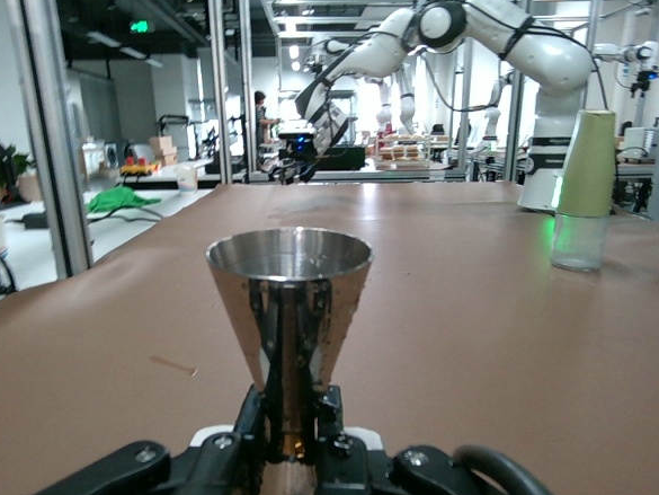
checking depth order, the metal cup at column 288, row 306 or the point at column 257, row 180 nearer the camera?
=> metal cup at column 288, row 306
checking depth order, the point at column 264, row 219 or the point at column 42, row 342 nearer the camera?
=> point at column 42, row 342
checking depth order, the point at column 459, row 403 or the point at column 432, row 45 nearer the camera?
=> point at column 459, row 403
